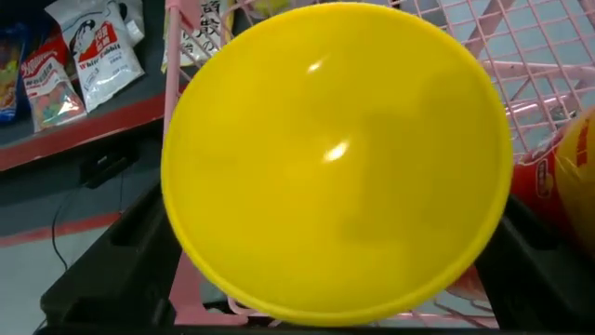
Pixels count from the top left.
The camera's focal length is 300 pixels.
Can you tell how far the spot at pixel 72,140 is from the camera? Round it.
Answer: about 0.58 m
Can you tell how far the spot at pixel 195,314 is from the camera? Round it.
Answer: about 0.17 m
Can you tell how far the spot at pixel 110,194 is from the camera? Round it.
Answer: about 1.00 m
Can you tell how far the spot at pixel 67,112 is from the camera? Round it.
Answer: about 0.55 m
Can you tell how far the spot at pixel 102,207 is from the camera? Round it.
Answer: about 1.01 m
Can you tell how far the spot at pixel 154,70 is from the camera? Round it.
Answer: about 0.51 m
